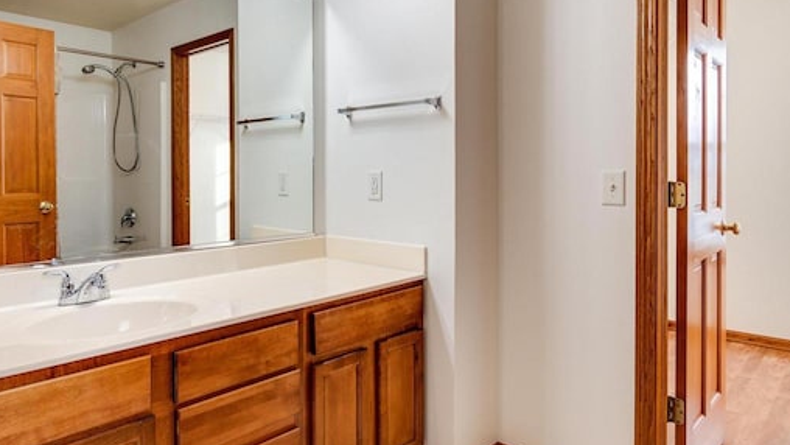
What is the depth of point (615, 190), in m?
1.860
